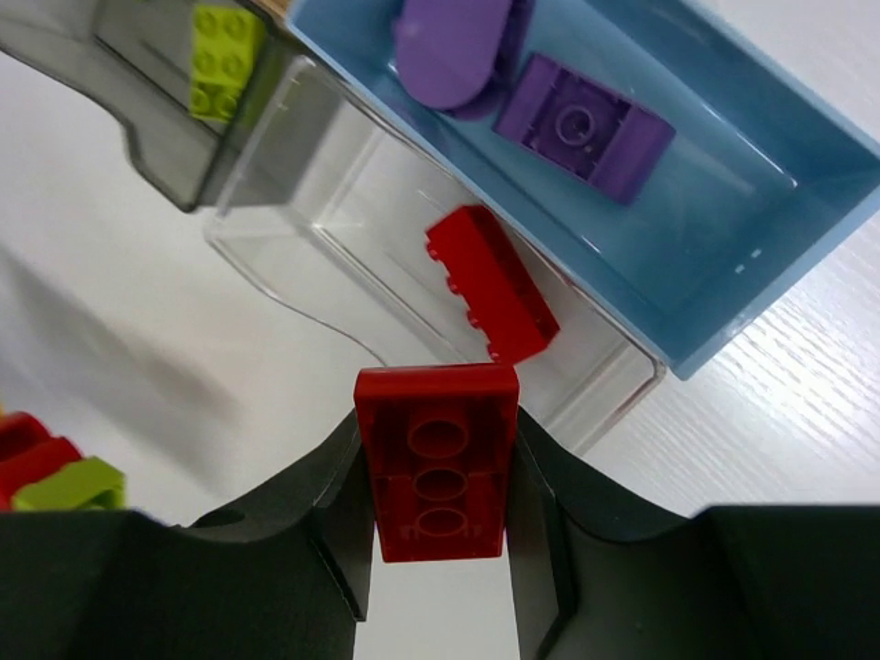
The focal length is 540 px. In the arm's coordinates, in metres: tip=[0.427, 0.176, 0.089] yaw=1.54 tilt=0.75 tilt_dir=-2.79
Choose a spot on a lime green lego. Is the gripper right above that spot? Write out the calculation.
Lime green lego: at (84, 484)
Spot straight below the gripper: (439, 415)
Error right in the image: about -0.151 m
Error up in the image: about -0.046 m
Image right, in the arm's axes = (cos(yaw), sin(yaw)) = (cos(1.54), sin(1.54)) = (0.031, 1.000)
Image up, in the arm's axes = (-sin(yaw), cos(yaw)) = (-1.000, 0.031)
Move = error right * image right + error up * image up = -0.151 * (0.031, 1.000) + (-0.046) * (-1.000, 0.031) = (0.041, -0.152) m
Goal = tip + move = (0.427, 0.176) + (0.041, -0.152) = (0.468, 0.024) m
Distance to move = sqrt(0.041^2 + (-0.152)^2) = 0.157 m
Lined up (within 0.02 m)? 0.157 >= 0.02, so no
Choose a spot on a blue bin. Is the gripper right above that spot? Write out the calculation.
Blue bin: at (765, 179)
Spot straight below the gripper: (439, 415)
Error right in the image: about 0.093 m
Error up in the image: about 0.069 m
Image right, in the arm's axes = (cos(yaw), sin(yaw)) = (cos(1.54), sin(1.54)) = (0.031, 1.000)
Image up, in the arm's axes = (-sin(yaw), cos(yaw)) = (-1.000, 0.031)
Move = error right * image right + error up * image up = 0.093 * (0.031, 1.000) + 0.069 * (-1.000, 0.031) = (-0.066, 0.095) m
Goal = tip + move = (0.427, 0.176) + (-0.066, 0.095) = (0.361, 0.271) m
Distance to move = sqrt((-0.066)^2 + 0.095^2) = 0.116 m
Lined up (within 0.02 m)? 0.116 >= 0.02, so no
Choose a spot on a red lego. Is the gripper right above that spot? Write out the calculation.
Red lego: at (437, 425)
Spot straight below the gripper: (439, 415)
Error right in the image: about 0.010 m
Error up in the image: about 0.008 m
Image right, in the arm's axes = (cos(yaw), sin(yaw)) = (cos(1.54), sin(1.54)) = (0.031, 1.000)
Image up, in the arm's axes = (-sin(yaw), cos(yaw)) = (-1.000, 0.031)
Move = error right * image right + error up * image up = 0.010 * (0.031, 1.000) + 0.008 * (-1.000, 0.031) = (-0.008, 0.010) m
Goal = tip + move = (0.427, 0.176) + (-0.008, 0.010) = (0.419, 0.186) m
Distance to move = sqrt((-0.008)^2 + 0.010^2) = 0.013 m
Lined up (within 0.02 m)? 0.013 < 0.02, so yes
